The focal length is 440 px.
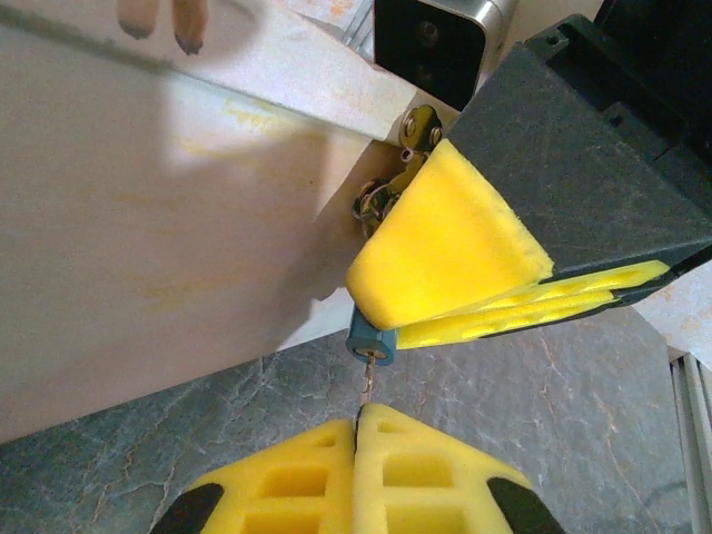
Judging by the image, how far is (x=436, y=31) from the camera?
5.60 inches

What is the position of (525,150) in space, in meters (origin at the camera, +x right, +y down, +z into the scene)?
(0.035, -0.024, 0.087)

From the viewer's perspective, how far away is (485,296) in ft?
0.269

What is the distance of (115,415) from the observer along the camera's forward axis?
0.153 m

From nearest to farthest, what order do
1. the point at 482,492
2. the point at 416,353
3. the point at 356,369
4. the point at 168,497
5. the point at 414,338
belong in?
the point at 482,492, the point at 414,338, the point at 168,497, the point at 356,369, the point at 416,353

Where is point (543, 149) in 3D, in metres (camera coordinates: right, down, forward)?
(0.039, -0.024, 0.087)

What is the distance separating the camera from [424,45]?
149 mm

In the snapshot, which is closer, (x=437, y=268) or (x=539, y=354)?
(x=437, y=268)

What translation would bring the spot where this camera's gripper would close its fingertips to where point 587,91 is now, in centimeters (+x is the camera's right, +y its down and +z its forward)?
(5.1, -7.4, 0.2)

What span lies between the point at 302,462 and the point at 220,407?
11.8 centimetres

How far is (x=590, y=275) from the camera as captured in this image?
0.266ft

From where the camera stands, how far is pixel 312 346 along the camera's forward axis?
227 millimetres

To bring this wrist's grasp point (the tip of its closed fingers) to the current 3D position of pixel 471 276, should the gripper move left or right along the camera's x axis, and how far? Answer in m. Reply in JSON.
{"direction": "right", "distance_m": 0.022}

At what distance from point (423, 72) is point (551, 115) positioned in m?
0.082

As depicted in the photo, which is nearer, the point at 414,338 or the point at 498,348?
the point at 414,338

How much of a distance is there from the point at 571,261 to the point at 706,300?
68.8 centimetres

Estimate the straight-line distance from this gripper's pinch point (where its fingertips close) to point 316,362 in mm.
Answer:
130

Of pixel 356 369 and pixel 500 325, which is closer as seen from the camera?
pixel 500 325

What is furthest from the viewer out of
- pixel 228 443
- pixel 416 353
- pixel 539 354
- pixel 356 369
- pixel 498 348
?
pixel 539 354

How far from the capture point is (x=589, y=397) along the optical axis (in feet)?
1.184

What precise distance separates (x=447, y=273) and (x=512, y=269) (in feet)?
0.040

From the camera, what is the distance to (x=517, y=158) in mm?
87

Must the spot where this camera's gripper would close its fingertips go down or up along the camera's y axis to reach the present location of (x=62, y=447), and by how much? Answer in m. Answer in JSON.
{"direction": "down", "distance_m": 0.023}

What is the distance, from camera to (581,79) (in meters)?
0.096

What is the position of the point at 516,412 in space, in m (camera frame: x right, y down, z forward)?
(0.111, 0.096, 0.290)

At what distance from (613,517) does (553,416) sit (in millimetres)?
67
